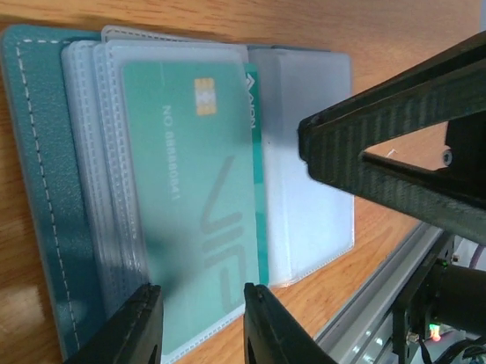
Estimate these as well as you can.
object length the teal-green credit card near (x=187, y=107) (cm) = 8.6
